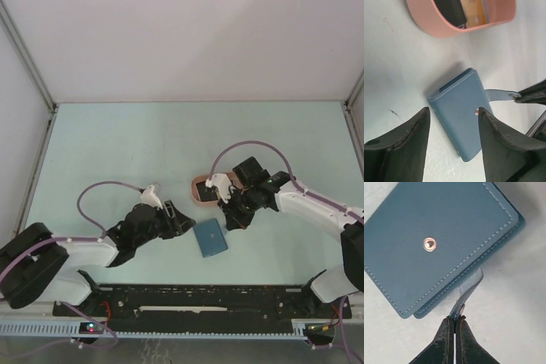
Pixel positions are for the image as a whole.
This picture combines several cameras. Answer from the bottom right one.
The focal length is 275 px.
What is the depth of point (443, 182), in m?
0.163
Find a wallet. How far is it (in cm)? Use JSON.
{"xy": [440, 217], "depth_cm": 16.8}
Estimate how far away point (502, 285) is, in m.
0.197
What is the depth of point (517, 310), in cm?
20.0
